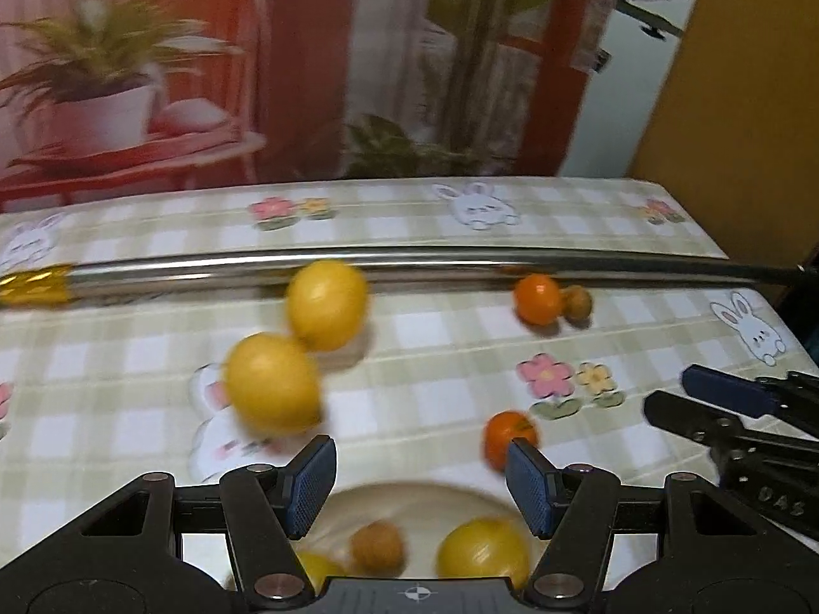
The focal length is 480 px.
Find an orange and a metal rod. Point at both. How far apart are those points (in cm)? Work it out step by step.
Orange: pixel (503, 427), depth ≈ 27.2 cm
Metal rod: pixel (390, 264), depth ≈ 35.4 cm
Difference in the image plane ≈ 12.9 cm
Depth difference = 35.4 - 27.2 = 8.2 cm
Distance = √(difference in the image plane² + depth difference²) = √(12.9² + 8.2²) = 15.3 cm
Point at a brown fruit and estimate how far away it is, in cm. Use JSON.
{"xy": [376, 544], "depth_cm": 21.3}
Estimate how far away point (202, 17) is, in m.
0.427
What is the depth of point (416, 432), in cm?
29.1
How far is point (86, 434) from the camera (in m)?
0.243
